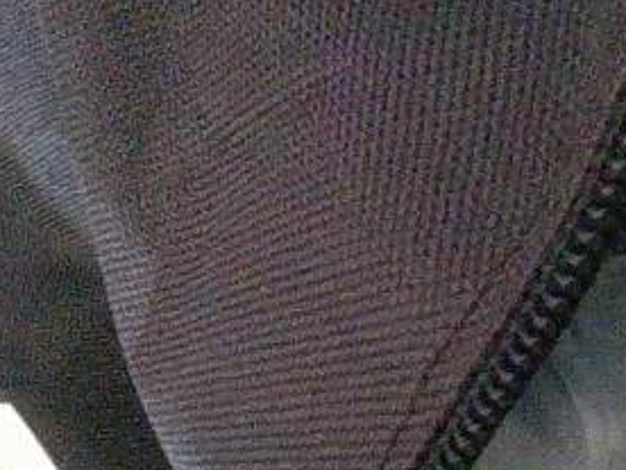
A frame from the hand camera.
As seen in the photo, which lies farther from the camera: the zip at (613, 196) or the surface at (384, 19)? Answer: The surface at (384, 19)
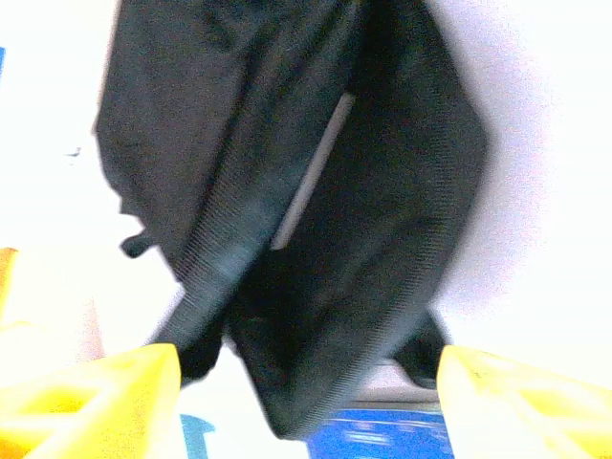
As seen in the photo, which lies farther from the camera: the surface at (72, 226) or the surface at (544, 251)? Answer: The surface at (72, 226)
